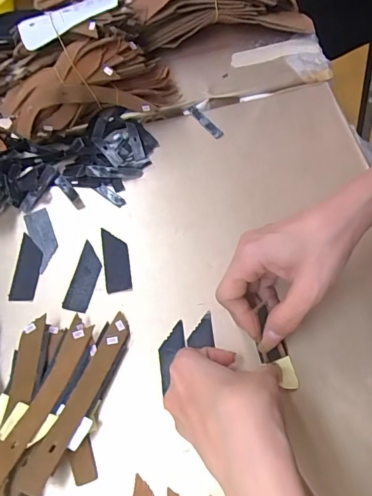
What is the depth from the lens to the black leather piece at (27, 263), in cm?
38.3
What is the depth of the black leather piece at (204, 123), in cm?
45.0
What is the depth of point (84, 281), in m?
0.370
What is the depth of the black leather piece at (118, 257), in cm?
37.9
